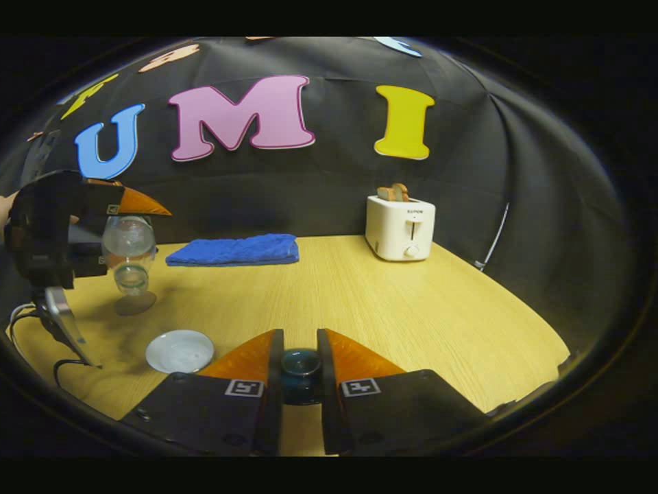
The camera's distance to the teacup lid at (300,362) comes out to 4.2 inches.
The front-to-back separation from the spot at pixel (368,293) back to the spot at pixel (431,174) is 9.3 inches.
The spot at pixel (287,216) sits 25.7 inches from the camera.
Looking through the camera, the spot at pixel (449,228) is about 29.8 inches away.
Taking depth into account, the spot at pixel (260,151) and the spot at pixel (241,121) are 4.6 inches apart.
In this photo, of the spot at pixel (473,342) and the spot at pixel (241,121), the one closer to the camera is the spot at pixel (473,342).
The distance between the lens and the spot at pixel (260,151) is 20.6 inches.
